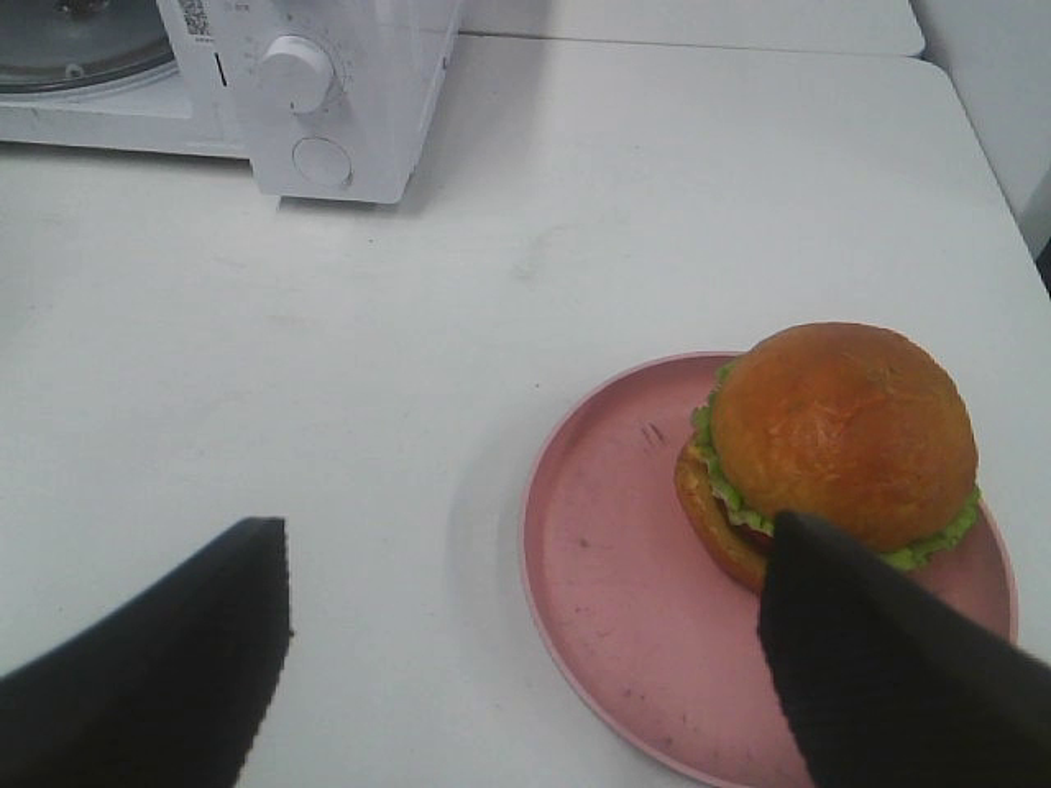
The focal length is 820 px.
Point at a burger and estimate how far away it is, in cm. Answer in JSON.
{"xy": [838, 445], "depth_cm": 31.0}
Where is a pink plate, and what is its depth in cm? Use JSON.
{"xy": [624, 575], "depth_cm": 37.2}
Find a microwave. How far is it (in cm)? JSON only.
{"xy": [330, 84], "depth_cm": 45.4}
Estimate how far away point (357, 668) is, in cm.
34.8
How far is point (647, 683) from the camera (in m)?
0.342
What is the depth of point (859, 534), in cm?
31.5
